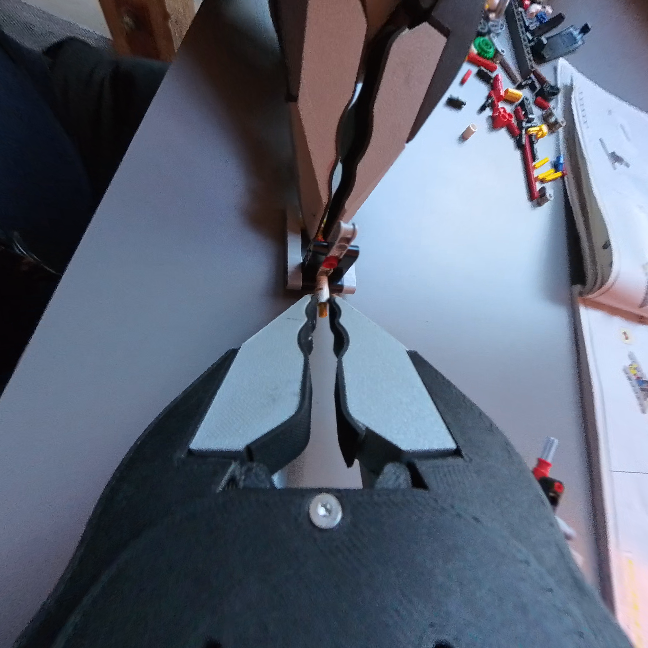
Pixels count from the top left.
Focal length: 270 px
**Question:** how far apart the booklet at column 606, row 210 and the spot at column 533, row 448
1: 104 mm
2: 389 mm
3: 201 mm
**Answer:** 3

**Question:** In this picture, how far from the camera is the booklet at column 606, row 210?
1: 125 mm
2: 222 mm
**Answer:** 2

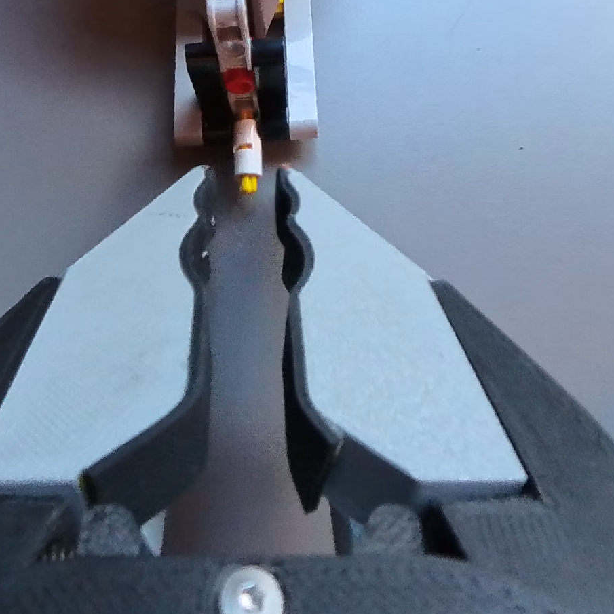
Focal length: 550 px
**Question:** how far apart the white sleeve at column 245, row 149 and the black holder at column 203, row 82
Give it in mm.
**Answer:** 21 mm

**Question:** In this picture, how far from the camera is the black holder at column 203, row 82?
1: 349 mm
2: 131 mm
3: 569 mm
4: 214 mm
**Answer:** 2

